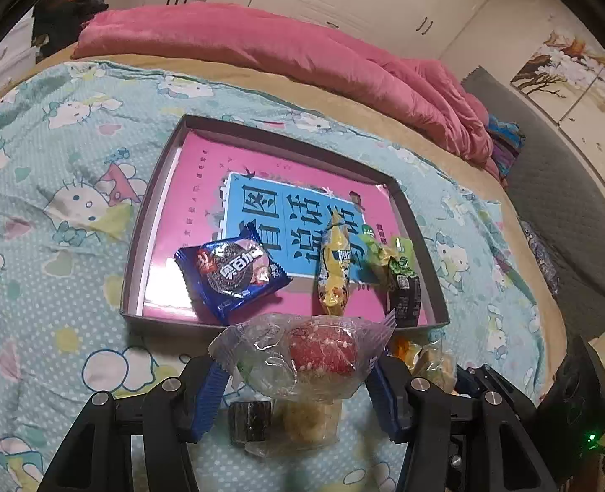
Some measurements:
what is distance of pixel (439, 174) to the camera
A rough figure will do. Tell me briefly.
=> Estimated at 57 centimeters.
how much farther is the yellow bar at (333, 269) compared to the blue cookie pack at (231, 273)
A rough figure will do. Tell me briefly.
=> It's 4 centimeters deeper.
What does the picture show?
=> A black gripper holds a clear-wrapped item with a red top near an open box with a pink inside and several wrapped snacks in it.
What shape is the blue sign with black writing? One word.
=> Rectangular
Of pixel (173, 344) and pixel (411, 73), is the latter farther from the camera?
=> Yes
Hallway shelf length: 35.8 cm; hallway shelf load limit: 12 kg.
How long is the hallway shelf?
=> 35.8 cm
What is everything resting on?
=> The things are on a bed with a light blue, cartoon-patterned cover.
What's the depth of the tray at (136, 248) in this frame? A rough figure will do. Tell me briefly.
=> About 15 centimeters from the camera.
